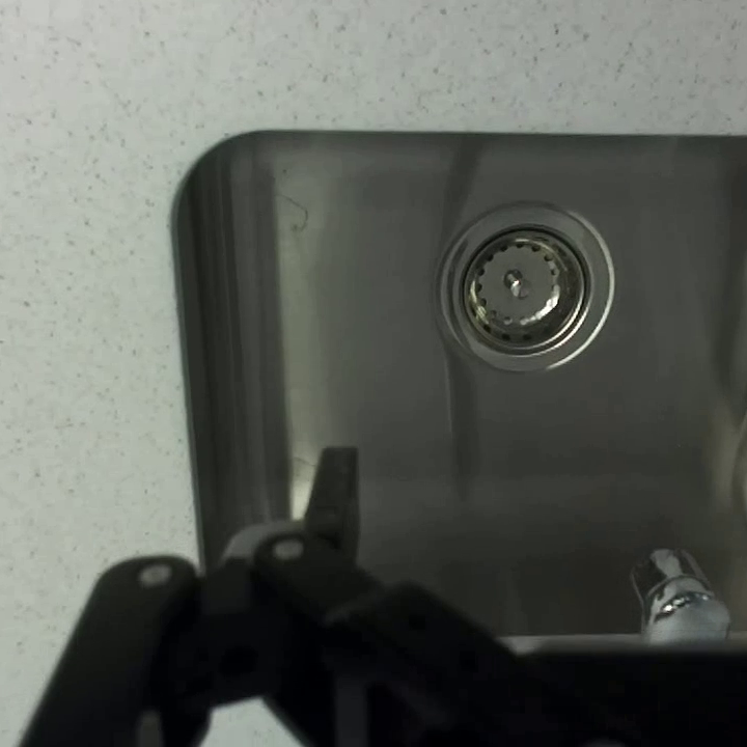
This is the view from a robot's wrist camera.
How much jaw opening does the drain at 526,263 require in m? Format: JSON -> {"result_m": 0.117}
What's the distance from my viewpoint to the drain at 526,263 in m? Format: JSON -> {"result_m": 0.517}
